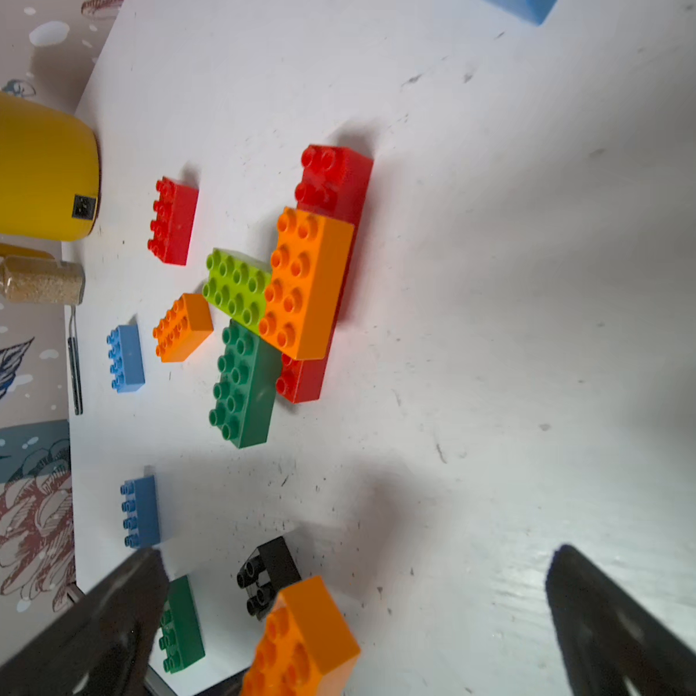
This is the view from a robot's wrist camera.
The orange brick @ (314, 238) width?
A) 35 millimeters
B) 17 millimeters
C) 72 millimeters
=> A
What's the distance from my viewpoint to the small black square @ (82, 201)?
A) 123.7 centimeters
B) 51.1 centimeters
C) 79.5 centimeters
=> B
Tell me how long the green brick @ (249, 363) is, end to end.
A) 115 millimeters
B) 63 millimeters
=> B
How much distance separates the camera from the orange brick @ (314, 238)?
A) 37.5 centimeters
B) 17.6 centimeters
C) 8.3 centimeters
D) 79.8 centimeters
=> B
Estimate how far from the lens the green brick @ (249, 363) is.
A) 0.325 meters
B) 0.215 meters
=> B
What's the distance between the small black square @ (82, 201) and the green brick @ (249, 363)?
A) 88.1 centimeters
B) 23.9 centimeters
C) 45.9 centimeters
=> C
